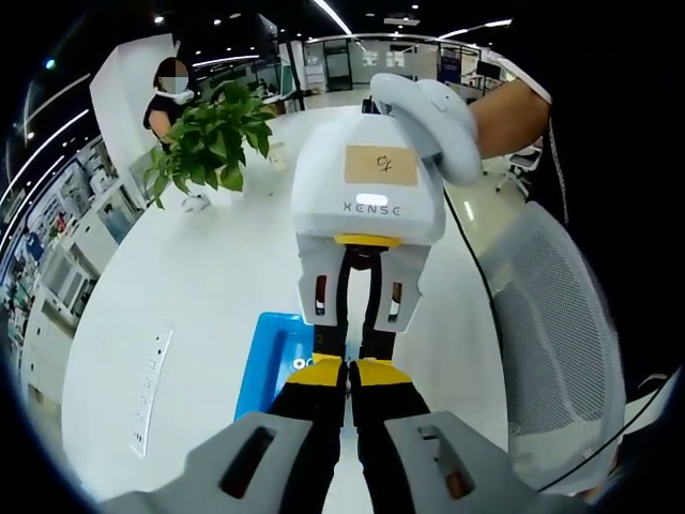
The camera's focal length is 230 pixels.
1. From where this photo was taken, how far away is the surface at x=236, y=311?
Roughly 35.6 cm from the viewpoint.
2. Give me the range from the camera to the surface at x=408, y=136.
Somewhere near 7.5 cm.
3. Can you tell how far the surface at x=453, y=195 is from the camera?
172.7 cm, roughly.
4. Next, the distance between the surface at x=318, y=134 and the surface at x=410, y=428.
Close to 10.9 cm.
